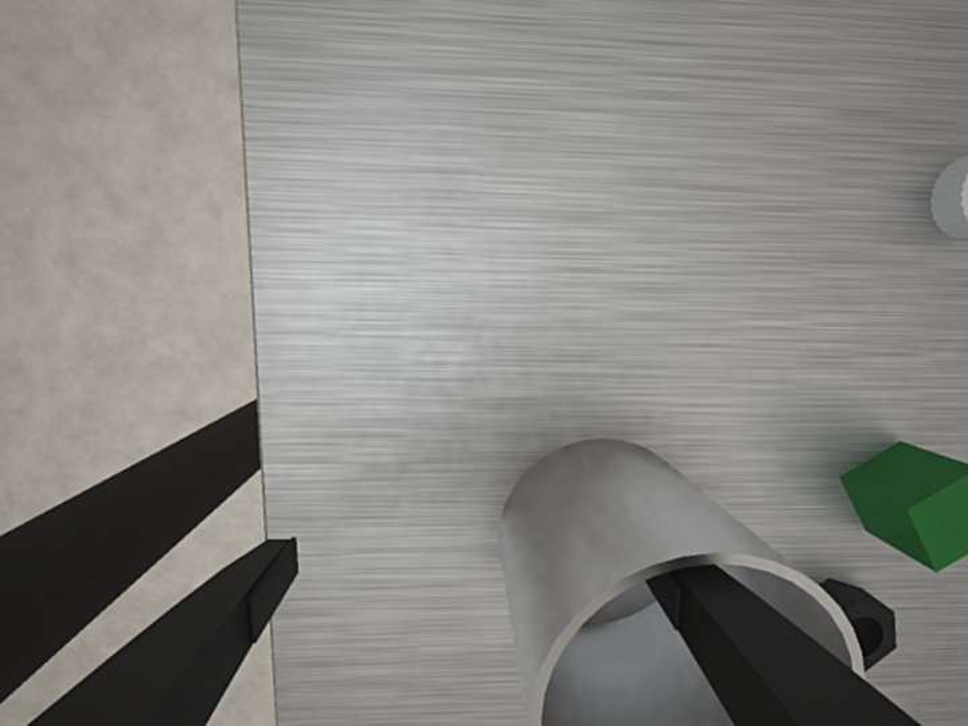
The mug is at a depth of 4.9 in.
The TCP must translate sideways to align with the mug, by 1.5 in right.
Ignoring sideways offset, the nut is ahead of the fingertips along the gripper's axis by 2.2 in.
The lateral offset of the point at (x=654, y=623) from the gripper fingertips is 3.2 in right.
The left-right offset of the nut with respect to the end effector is 7.3 in right.
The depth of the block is 7.0 in.
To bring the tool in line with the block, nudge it right.
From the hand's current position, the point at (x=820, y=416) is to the right.
